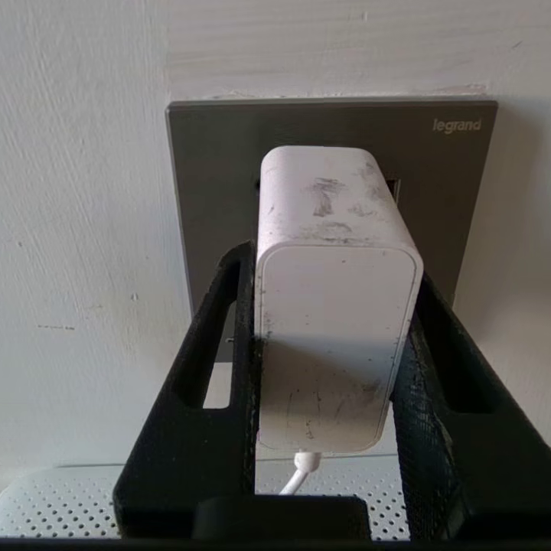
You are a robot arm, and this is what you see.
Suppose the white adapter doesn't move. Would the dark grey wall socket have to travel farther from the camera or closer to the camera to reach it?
closer
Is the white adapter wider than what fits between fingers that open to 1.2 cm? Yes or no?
yes
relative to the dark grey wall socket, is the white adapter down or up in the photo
down
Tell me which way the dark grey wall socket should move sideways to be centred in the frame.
left
